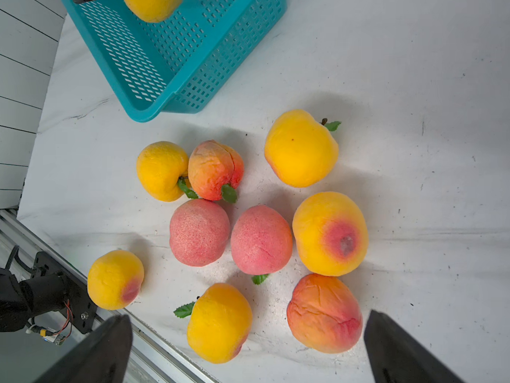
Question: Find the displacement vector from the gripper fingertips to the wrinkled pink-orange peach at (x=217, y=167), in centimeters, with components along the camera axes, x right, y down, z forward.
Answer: (-3.5, -7.3, 19.6)

